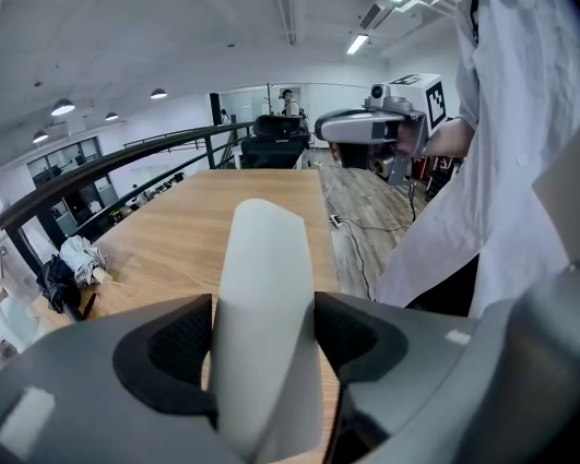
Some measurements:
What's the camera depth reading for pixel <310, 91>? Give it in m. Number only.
4.22
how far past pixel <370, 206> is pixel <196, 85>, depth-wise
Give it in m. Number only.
1.50
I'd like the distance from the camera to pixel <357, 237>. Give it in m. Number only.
1.72
